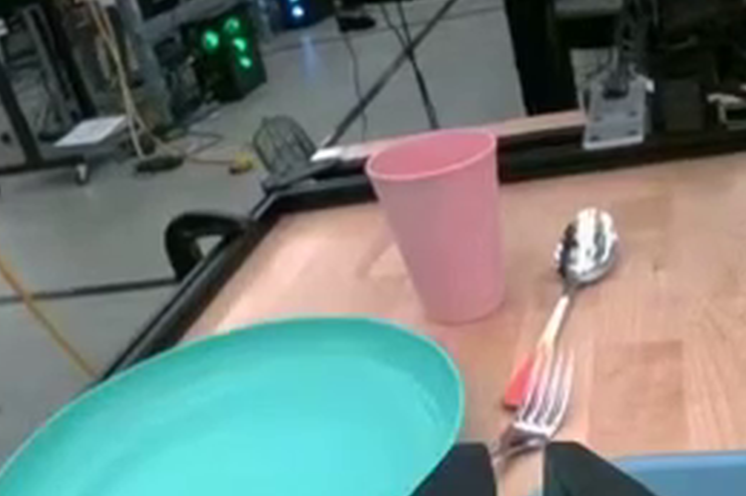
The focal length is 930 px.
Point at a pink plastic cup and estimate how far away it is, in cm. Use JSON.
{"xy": [434, 184], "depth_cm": 55.1}
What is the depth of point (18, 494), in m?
0.484
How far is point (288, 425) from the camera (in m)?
0.532
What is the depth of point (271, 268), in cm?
75.5
